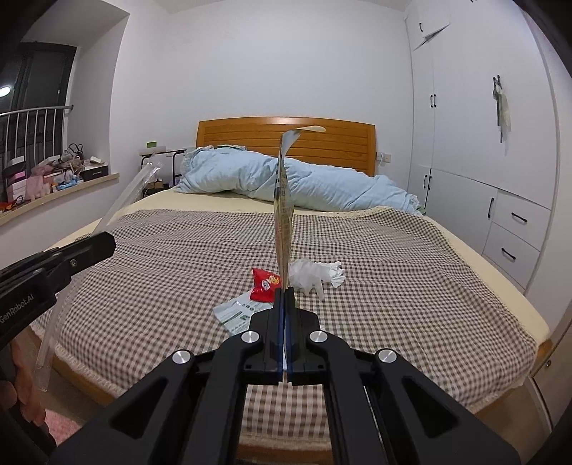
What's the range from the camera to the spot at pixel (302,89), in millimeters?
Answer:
~1807 millimeters.
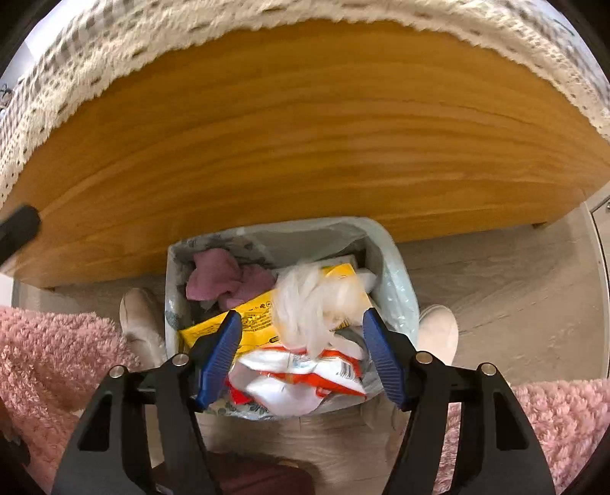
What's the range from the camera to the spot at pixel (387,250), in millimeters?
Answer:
~224 millimeters.
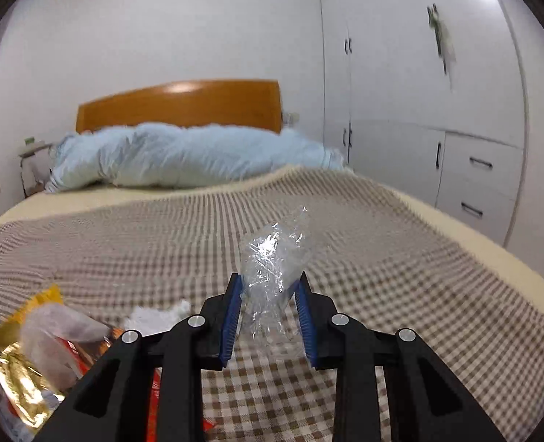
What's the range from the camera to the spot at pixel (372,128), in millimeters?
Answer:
~1284 millimeters.
